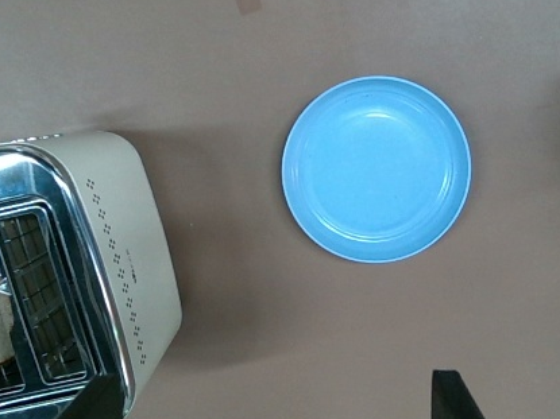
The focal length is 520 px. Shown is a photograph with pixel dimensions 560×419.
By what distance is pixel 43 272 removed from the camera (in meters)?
0.446

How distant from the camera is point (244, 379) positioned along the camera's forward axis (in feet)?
2.064

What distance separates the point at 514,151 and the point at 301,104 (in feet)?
0.782

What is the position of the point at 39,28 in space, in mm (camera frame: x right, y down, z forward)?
(-254, -192, 560)

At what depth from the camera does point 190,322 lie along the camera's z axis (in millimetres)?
618

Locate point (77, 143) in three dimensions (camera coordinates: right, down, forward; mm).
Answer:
(-176, -58, 466)

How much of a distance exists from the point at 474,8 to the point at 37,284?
491mm

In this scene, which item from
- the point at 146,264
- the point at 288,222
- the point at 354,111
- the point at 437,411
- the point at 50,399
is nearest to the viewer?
the point at 437,411

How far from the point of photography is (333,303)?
0.602 meters

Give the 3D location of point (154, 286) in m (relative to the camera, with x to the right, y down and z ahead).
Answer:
(-0.121, 0.074, 0.518)

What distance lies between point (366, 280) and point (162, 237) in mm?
230

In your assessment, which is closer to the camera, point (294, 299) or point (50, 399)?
point (50, 399)

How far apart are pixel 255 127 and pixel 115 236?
0.637ft

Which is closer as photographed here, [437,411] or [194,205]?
[437,411]

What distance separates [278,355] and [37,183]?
340 mm

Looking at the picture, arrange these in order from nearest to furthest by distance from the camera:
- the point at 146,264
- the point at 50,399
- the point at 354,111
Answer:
the point at 50,399 < the point at 146,264 < the point at 354,111

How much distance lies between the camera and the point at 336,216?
0.570 meters

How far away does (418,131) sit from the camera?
0.544 m

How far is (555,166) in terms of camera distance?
1.814 feet

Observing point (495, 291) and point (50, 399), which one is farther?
point (495, 291)

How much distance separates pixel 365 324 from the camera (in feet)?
1.985

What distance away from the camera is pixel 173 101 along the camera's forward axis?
1.858ft

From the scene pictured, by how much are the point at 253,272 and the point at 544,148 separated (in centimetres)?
35.1
